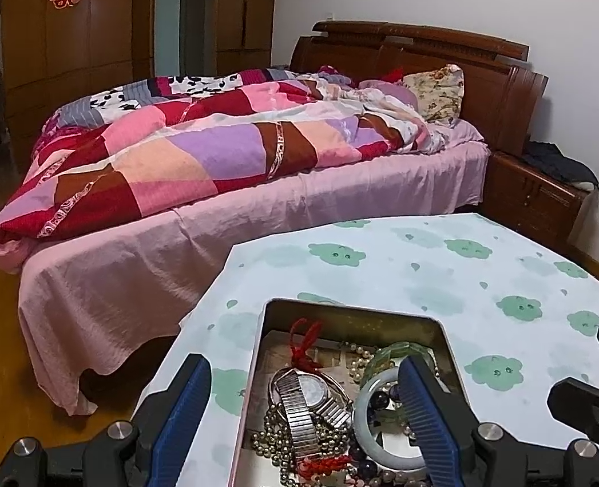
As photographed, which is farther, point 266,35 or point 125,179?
point 266,35

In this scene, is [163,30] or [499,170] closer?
[499,170]

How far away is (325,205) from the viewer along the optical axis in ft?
3.356

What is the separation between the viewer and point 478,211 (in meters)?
1.647

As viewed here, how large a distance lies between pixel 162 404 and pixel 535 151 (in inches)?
76.66

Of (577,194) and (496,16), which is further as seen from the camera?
(496,16)

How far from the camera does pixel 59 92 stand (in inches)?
89.55

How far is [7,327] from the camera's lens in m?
1.019

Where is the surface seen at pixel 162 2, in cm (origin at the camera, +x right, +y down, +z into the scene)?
(-147.6, -264.5, 294.8)

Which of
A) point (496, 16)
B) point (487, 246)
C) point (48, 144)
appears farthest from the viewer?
point (496, 16)

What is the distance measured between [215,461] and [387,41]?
2.516 metres

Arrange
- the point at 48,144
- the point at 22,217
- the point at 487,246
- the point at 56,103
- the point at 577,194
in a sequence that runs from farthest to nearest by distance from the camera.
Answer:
the point at 56,103 → the point at 577,194 → the point at 48,144 → the point at 22,217 → the point at 487,246

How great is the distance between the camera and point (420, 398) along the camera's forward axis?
0.299 ft

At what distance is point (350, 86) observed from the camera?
6.685ft

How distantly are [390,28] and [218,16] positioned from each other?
166.8 centimetres

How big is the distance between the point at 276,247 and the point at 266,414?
228 millimetres

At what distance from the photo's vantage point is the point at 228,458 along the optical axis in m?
0.197

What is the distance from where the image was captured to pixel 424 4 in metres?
1.848

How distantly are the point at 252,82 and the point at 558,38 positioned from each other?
1.853 meters

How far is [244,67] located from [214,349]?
136.48 inches

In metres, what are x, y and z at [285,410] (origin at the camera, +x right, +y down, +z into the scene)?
(-0.010, 0.109, 0.212)

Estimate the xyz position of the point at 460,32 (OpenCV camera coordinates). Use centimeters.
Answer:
(92.1, -124.0, 162.2)

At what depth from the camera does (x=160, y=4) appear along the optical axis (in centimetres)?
295.1
